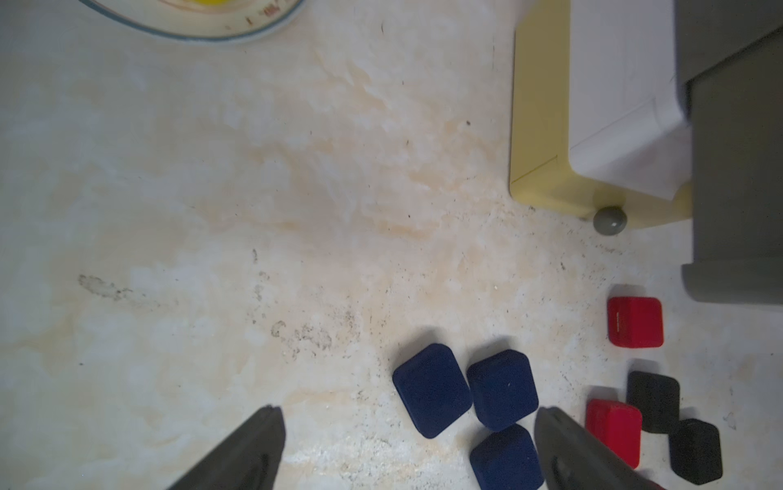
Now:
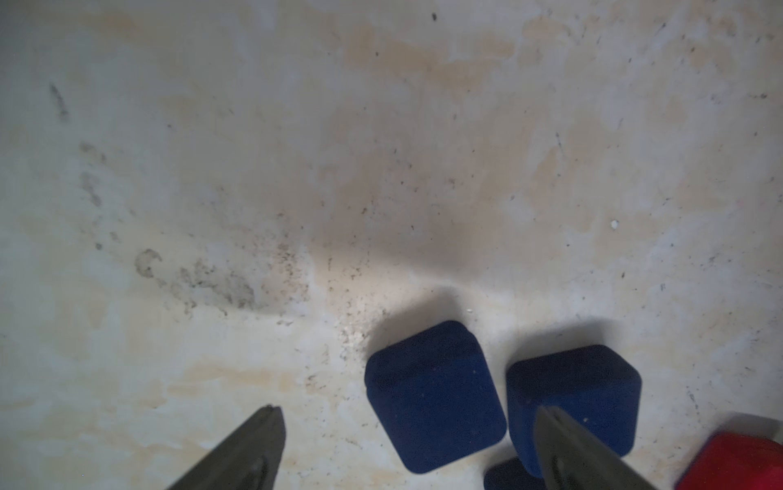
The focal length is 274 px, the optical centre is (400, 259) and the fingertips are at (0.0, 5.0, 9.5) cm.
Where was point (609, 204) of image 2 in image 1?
[491, 279]
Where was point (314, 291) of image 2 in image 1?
[362, 335]
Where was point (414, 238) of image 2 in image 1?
[410, 302]
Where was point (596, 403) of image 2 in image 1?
[512, 375]
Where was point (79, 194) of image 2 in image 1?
[252, 295]
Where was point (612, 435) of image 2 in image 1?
[526, 395]
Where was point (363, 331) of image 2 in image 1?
[388, 357]
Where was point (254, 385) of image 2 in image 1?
[326, 402]
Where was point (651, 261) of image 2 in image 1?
[517, 303]
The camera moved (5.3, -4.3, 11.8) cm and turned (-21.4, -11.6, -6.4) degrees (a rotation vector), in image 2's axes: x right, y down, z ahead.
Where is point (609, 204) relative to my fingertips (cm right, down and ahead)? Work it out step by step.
In image 1: (491, 279)
Lens distortion: small
Without the rotation = (491, 279) rotated by (21.4, 11.6, 6.4) degrees = (566, 186)
Parallax in x = 566 - 609 = -43 px
Pixels from centre = 566 - 400 = 166 px
Depth = (focal length · move right - pixels from centre · move ahead) / parallax = (274 · 5.3 - 166 · 11.8) / (-43) = (1452.2 - 1958.8) / (-43) = -506.6 / (-43) = 11.8 cm
Right of the camera = (x - centre x) · depth / focal length = (609 - 400) · 11.8 / 274 = 9.0 cm
Down from the camera = (y - centre y) · depth / focal length = (204 - 259) · 11.8 / 274 = -2.4 cm
Offset = (right, down, depth) - fingertips = (9.0, -2.4, 11.8) - (0.0, 5.0, 9.5) = (9.0, -7.4, 2.3) cm
Would closing now pinch that exact spot? no
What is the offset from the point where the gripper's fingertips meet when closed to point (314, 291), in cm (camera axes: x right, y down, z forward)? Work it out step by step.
In image 1: (362, 335)
Lens distortion: small
Without the rotation = (362, 335) rotated by (21.4, 11.6, 6.4) degrees = (416, 229)
Parallax in x = 416 - 314 = 102 px
Pixels from centre = 416 - 400 = 16 px
Depth = (focal length · move right - pixels from centre · move ahead) / parallax = (274 · 5.3 - 16 · 11.8) / 102 = (1452.2 - 188.8) / 102 = 1263.4 / 102 = 12.4 cm
Right of the camera = (x - centre x) · depth / focal length = (314 - 400) · 12.4 / 274 = -3.9 cm
Down from the camera = (y - centre y) · depth / focal length = (291 - 259) · 12.4 / 274 = 1.4 cm
Offset = (right, down, depth) - fingertips = (-3.9, 1.4, 12.4) - (0.0, 5.0, 9.5) = (-3.9, -3.6, 2.9) cm
Would closing now pinch that exact spot? no
